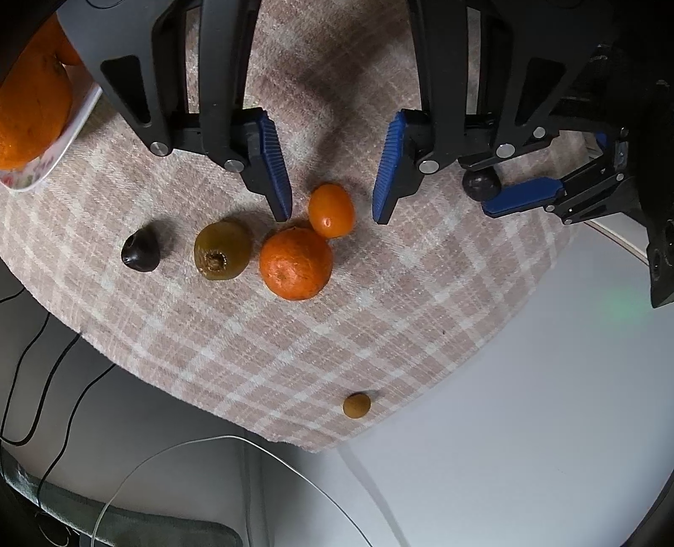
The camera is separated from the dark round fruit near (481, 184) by 12.7 cm.
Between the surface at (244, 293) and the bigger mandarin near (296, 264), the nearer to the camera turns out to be the bigger mandarin near (296, 264).
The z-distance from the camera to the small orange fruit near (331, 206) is 12.3 cm.
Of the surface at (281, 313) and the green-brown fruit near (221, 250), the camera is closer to the green-brown fruit near (221, 250).
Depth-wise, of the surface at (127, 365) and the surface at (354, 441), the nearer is the surface at (127, 365).
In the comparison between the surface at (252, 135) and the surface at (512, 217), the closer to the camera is the surface at (252, 135).
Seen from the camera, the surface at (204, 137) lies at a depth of 6.1 cm.
